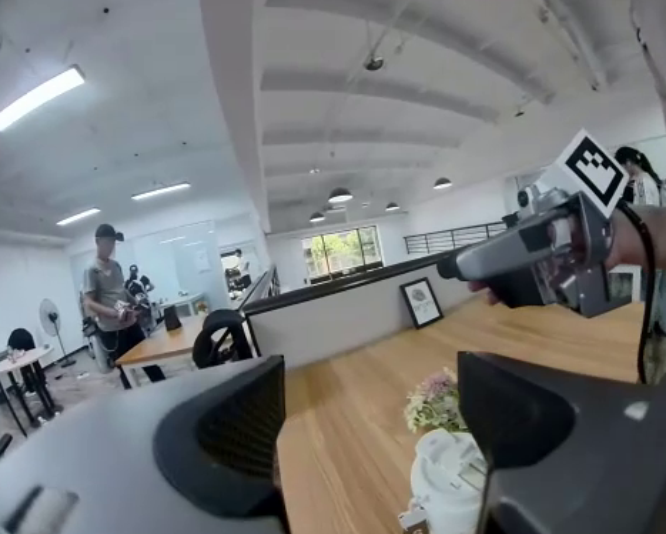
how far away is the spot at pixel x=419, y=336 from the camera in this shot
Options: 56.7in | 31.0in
31.0in
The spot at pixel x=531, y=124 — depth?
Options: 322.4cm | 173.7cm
322.4cm
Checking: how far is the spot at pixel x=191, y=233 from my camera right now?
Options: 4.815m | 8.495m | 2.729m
4.815m
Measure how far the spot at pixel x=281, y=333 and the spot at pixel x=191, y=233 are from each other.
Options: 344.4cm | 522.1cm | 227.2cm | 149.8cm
522.1cm
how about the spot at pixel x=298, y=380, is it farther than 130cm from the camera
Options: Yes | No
No
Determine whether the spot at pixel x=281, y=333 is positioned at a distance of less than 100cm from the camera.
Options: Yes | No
Yes
